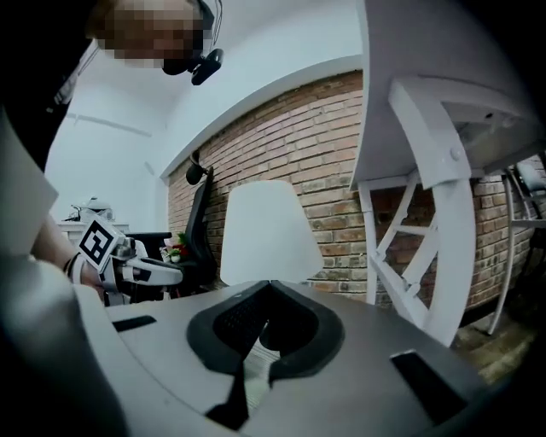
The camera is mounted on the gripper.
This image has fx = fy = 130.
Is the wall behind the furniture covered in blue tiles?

No, the wall behind the furniture is brick, in brownish-red tones.

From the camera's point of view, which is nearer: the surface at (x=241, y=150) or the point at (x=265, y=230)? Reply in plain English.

Looking at the surface at (x=241, y=150) and the point at (x=265, y=230), the camera sits closer to the point at (x=265, y=230).

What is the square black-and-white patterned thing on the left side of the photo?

A printed square marker

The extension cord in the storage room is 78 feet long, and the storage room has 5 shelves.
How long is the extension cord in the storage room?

78 feet

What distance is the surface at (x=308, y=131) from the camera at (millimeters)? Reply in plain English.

The surface at (x=308, y=131) sits 594 millimetres from the camera.

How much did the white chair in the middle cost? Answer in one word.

Unknown

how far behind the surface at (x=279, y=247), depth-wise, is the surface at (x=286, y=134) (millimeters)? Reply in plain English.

The range offset of the surface at (x=286, y=134) beyond the surface at (x=279, y=247) is 467 millimetres.

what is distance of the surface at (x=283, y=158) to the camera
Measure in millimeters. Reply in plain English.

The camera is separated from the surface at (x=283, y=158) by 663 millimetres.

